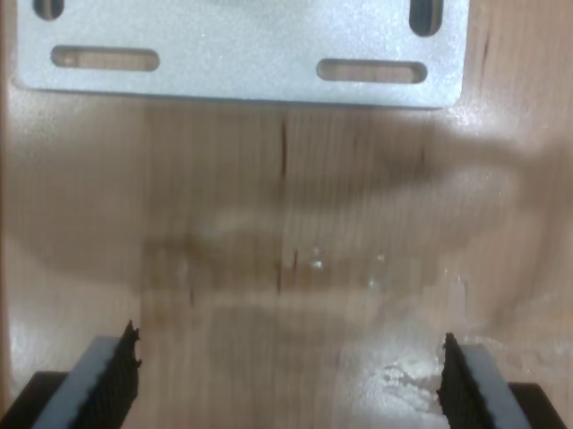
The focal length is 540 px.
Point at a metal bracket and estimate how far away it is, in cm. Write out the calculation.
Pixel: (243, 53)
Endpoints: (17, 54), (464, 54)
Apparent size = 464 - 17 = 447 px
Real size ≈ 12.2 cm
Distance from the camera = focal length * real size / apparent size = 540 * 12.2 / 447 = 14.7 cm
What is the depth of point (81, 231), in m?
0.163
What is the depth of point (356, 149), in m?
0.158
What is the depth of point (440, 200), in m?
0.160
